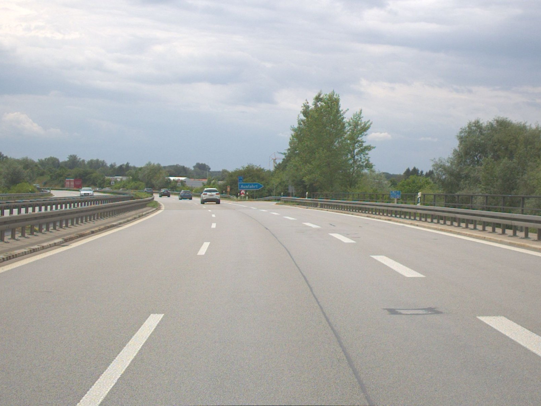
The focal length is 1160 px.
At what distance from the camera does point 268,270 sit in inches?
824

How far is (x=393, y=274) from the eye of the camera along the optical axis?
20065 millimetres

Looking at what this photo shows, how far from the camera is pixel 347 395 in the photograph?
28.0ft

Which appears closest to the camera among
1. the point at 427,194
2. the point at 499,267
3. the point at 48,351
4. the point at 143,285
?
the point at 48,351

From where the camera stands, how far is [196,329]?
40.3 ft

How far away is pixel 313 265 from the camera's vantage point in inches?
889

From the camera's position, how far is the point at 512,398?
8.49m

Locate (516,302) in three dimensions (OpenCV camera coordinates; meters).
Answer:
(3.21, 1.29, 15.10)

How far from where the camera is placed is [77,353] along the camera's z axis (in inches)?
421

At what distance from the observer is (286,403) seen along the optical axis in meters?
8.17

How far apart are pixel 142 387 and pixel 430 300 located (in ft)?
23.5

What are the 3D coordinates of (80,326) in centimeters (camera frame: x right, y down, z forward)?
(-210, 135, 1277)

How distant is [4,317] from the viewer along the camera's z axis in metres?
13.5

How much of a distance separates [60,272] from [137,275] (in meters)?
1.71

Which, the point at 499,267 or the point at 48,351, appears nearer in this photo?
the point at 48,351

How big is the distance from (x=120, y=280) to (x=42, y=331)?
254 inches

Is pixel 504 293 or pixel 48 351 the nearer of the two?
pixel 48 351

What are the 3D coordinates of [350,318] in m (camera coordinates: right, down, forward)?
(0.93, 1.33, 13.45)

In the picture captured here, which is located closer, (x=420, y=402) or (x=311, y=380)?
(x=420, y=402)

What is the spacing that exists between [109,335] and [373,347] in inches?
109

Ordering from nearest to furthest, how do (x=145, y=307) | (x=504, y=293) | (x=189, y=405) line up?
(x=189, y=405) → (x=145, y=307) → (x=504, y=293)

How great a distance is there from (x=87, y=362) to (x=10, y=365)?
2.13ft

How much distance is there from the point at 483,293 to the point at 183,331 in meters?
5.67
